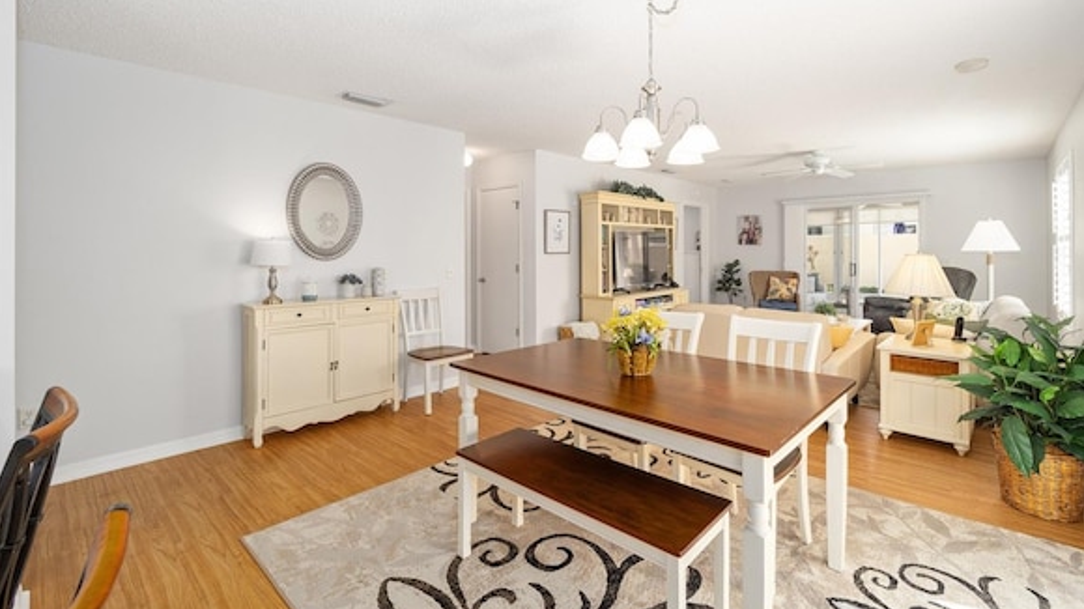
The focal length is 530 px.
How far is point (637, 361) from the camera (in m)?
2.252
